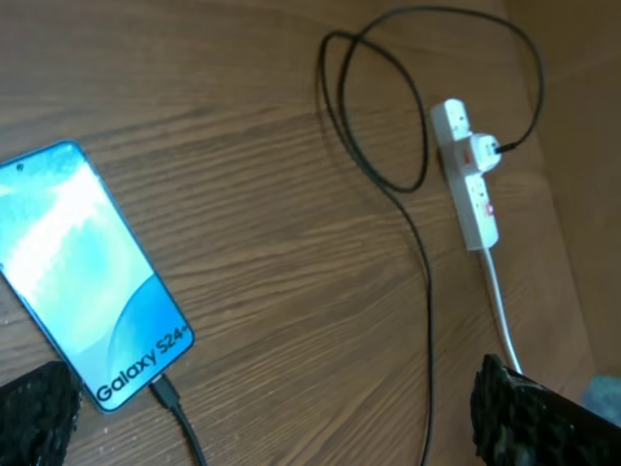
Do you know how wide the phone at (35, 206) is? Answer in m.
approx. 0.075 meters
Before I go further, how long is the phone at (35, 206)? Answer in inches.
approx. 6.2 inches
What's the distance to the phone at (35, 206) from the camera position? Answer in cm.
approx. 24.5 centimeters
